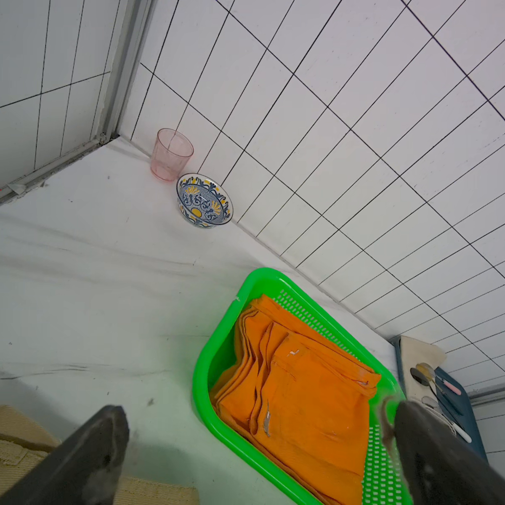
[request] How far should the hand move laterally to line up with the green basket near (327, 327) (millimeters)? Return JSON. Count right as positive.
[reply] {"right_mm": 146}
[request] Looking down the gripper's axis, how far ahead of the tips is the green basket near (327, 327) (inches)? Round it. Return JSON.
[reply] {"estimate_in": 13}
